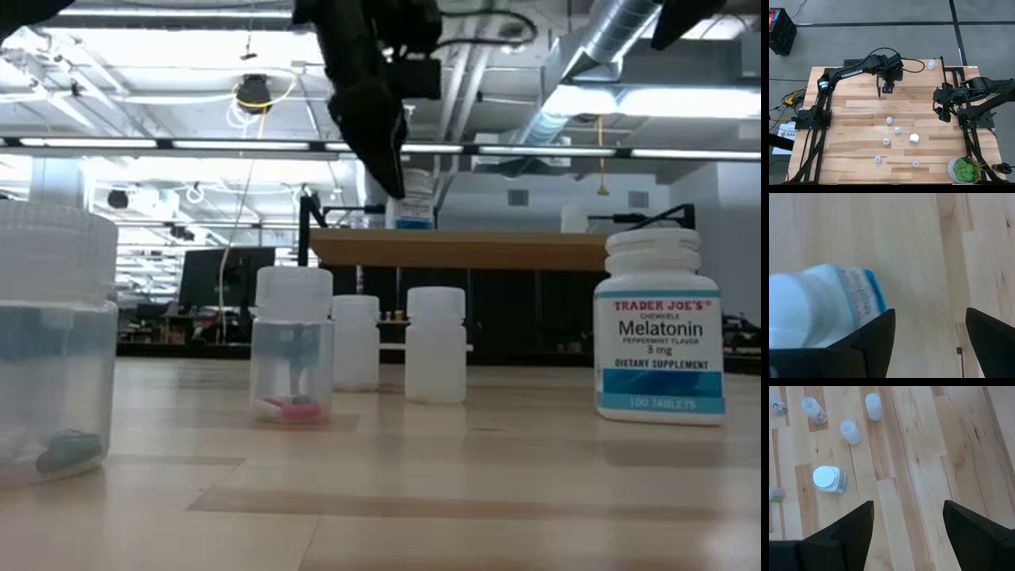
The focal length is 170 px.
- Own-frame vertical gripper shift toward the white labelled bottle at (x=817, y=306): up
- the white labelled bottle at (x=817, y=306) L/R of the fingertips: left
- range to the white labelled bottle at (x=817, y=306) (centimeters): 8
